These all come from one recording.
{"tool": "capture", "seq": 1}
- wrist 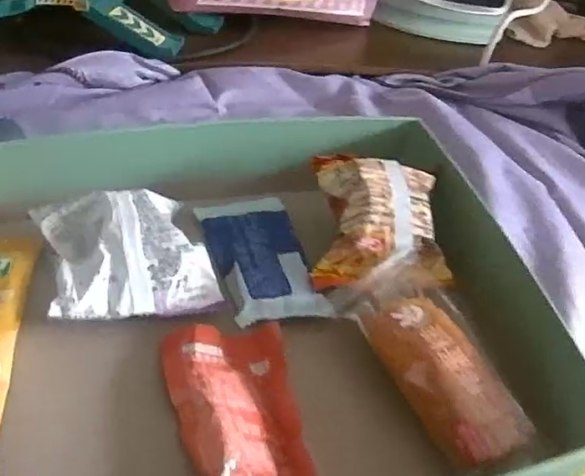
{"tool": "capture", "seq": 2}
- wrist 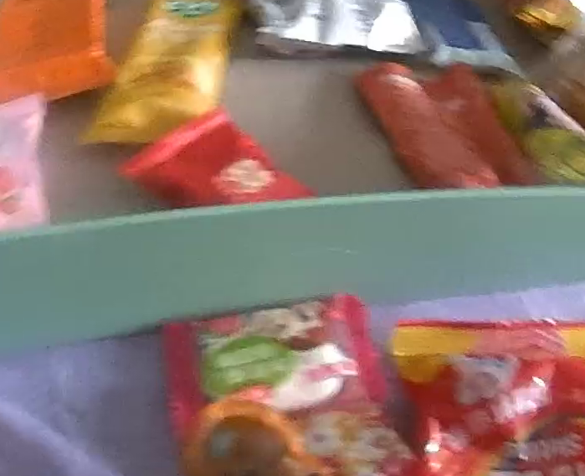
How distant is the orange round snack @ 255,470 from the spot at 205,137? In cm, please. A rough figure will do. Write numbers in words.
thirteen centimetres

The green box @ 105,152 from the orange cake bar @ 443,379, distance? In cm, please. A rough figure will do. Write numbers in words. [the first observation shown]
twenty-two centimetres

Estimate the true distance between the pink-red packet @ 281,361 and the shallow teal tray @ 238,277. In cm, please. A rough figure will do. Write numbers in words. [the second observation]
three centimetres

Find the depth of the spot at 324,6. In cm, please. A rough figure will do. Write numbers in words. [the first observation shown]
fifty-eight centimetres

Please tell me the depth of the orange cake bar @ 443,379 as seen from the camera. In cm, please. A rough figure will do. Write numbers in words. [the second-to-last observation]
twenty-eight centimetres

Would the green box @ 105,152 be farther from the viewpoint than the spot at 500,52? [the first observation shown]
nope

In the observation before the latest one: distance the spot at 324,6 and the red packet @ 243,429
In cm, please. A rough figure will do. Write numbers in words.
forty-five centimetres

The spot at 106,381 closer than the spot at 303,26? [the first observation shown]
yep

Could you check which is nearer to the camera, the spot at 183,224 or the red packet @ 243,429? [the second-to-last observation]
the red packet @ 243,429

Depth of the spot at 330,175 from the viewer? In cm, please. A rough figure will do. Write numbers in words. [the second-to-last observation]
thirty-five centimetres

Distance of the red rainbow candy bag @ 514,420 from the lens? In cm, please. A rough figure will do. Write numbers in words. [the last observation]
eighteen centimetres

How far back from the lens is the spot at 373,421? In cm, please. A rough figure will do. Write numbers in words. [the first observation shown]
twenty-nine centimetres

